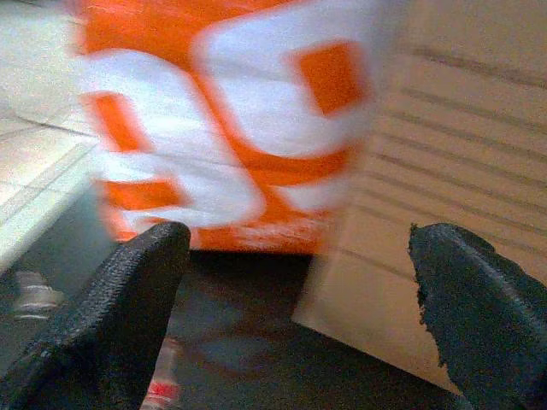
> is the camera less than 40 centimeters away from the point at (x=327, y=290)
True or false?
True
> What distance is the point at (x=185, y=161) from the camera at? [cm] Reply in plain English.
The distance from the camera to the point at (x=185, y=161) is 30.6 centimeters.
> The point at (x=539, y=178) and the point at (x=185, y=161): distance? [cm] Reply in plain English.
A straight line from the point at (x=539, y=178) to the point at (x=185, y=161) would be 25.1 centimeters long.
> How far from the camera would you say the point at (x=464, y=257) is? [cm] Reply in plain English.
Looking through the camera, the point at (x=464, y=257) is about 7.9 centimeters away.
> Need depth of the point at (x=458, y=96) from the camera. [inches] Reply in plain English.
The range from the camera to the point at (x=458, y=96) is 6.8 inches.
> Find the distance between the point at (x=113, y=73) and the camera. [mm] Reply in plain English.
Along the camera's viewing axis, the point at (x=113, y=73) is 275 millimeters out.
